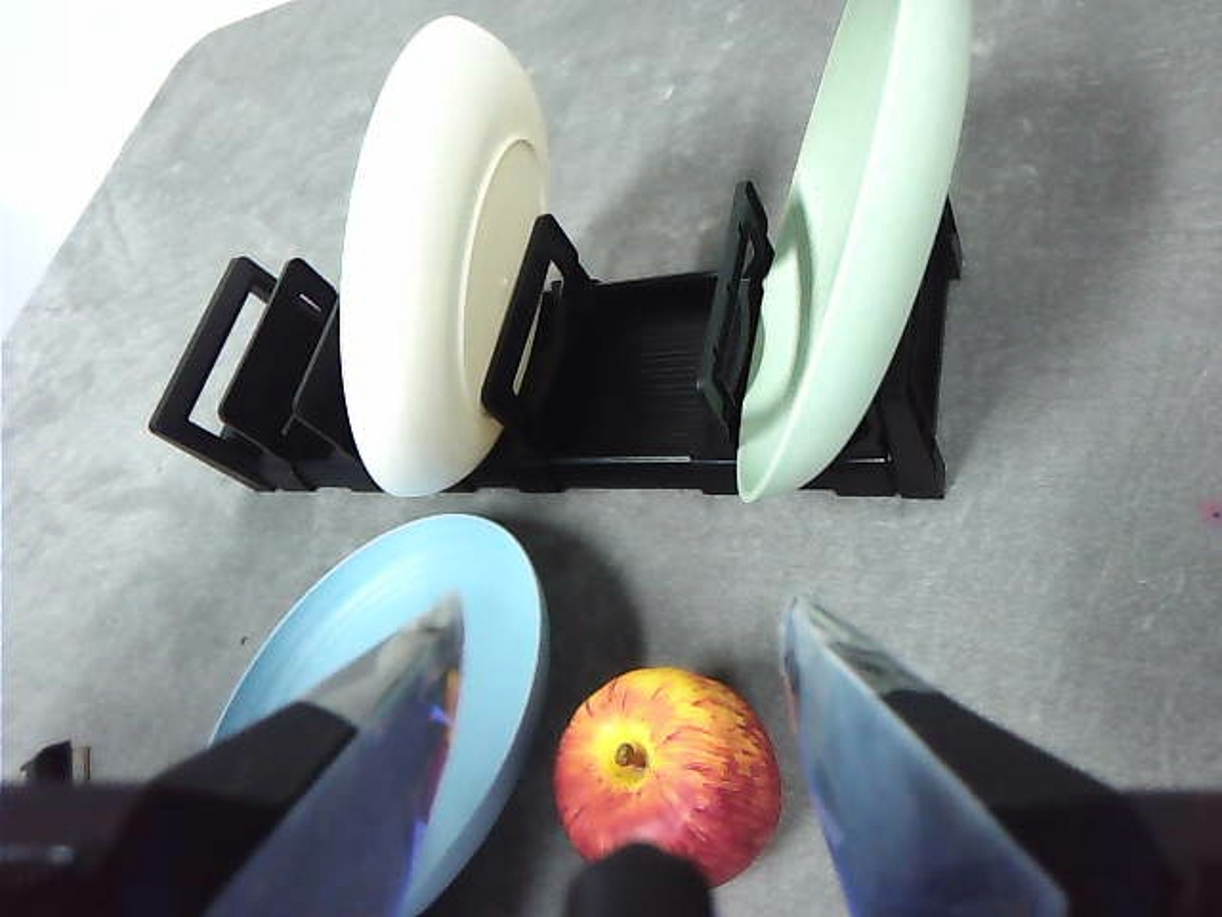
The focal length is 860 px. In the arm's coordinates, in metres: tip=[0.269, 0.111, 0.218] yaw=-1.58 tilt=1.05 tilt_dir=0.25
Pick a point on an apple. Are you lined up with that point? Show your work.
Apple: pixel (663, 759)
Spot straight below the gripper: (874, 864)
Error right in the image ≈ -0.048 m
Error up in the image ≈ 0.022 m
Image right, in the arm's axes = (cos(yaw), sin(yaw)) = (cos(-1.58), sin(-1.58)) = (-0.009, -1.000)
Image up, in the arm's axes = (-sin(yaw), cos(yaw)) = (1.000, -0.009)
Move = error right × image right + error up × image up = -0.048 × (-0.009, -1.000) + 0.022 × (1.000, -0.009) = (0.022, 0.048) m
Target = tip + move = (0.269, 0.111) + (0.022, 0.048) = (0.291, 0.159) m
Length of the move = √(0.022² + 0.048²) = 0.053 m
Lined up (within 0.02 m)? 0.053 ≥ 0.02, so no
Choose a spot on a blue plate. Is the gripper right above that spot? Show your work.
Blue plate: pixel (434, 558)
Spot straight below the gripper: (874, 864)
Error right in the image ≈ -0.182 m
Error up in the image ≈ 0.143 m
Image right, in the arm's axes = (cos(yaw), sin(yaw)) = (cos(-1.58), sin(-1.58)) = (-0.009, -1.000)
Image up, in the arm's axes = (-sin(yaw), cos(yaw)) = (1.000, -0.009)
Move = error right × image right + error up × image up = -0.182 × (-0.009, -1.000) + 0.143 × (1.000, -0.009) = (0.145, 0.181) m
Target = tip + move = (0.269, 0.111) + (0.145, 0.181) = (0.414, 0.292) m
Length of the move = √(0.145² + 0.181²) = 0.232 m
Lined up (within 0.02 m)? 0.232 ≥ 0.02, so no
